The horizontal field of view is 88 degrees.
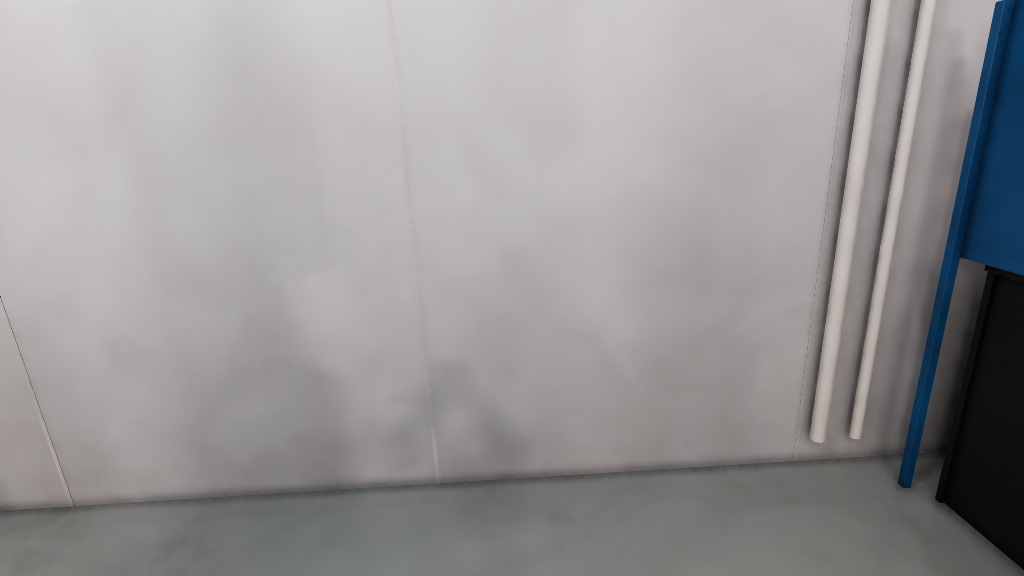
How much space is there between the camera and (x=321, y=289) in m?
1.504

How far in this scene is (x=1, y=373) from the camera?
1.545 m

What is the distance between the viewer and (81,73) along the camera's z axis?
1316 millimetres

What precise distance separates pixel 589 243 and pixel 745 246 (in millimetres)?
447

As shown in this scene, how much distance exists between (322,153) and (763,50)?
1.167 meters

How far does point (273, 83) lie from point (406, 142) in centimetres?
35.5

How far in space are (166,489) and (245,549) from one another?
416 mm

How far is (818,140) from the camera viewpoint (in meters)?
1.430

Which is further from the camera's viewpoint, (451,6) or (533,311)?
(533,311)

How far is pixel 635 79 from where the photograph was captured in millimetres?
1367

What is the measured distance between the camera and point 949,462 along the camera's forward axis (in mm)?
1482

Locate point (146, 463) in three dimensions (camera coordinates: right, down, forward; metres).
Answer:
(-1.135, 0.545, 1.651)

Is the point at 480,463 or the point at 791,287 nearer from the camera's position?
the point at 791,287

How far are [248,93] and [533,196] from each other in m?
0.771

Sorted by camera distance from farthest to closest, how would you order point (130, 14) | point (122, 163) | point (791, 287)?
point (791, 287) → point (122, 163) → point (130, 14)

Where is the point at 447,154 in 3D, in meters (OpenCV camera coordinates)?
(-0.171, -0.353, 1.406)

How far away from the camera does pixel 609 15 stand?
51.96 inches

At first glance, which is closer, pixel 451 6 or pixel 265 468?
pixel 451 6

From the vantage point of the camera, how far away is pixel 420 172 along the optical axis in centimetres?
141.7

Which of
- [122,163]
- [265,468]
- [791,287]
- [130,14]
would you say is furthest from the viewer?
[265,468]

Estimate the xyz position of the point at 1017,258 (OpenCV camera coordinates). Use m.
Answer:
(1.164, -0.068, 1.224)

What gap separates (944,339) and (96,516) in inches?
104.58

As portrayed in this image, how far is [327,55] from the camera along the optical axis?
4.343ft
